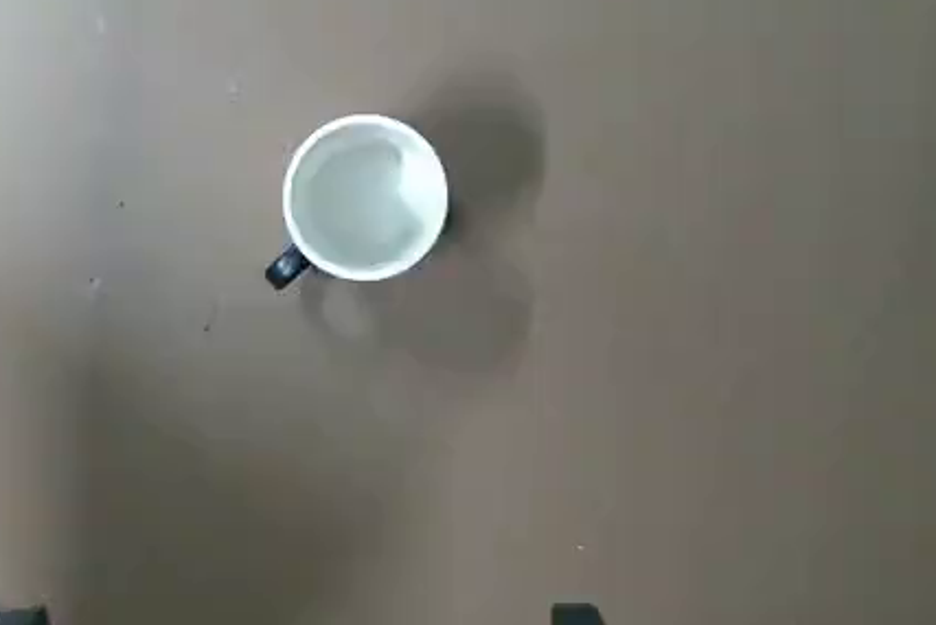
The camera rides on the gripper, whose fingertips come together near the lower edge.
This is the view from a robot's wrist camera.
[request] After a 0.84 meters push forward along its pointing axis, is the end effector still shy of the white mug at pixel (364, 180)? Format: JSON
[reply] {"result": false}
[request] After a 0.6 meters push forward along its pointing axis, is the end effector still shy of the black handle at pixel (292, 264)? Format: JSON
[reply] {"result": false}
[request] how far left-right is the white mug at pixel (364, 180) relative to the hand
Use m. Format: JSON Positive means left.
[reply] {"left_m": -0.013}
[request] how do i move the hand so it points straight at the black handle at pixel (292, 264), left/right and up/down
Use m. Format: JSON Use signs: + is left and down.
[reply] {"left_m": 0.031, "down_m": -0.045}
